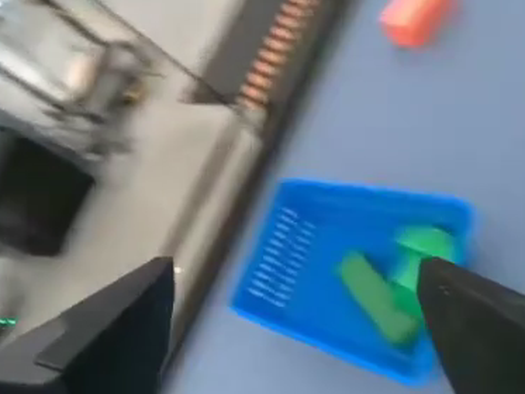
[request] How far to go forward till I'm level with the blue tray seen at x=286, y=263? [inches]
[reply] 9.4
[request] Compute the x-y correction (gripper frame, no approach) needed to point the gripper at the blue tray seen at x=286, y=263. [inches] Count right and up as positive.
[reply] (0.6, -4.7)
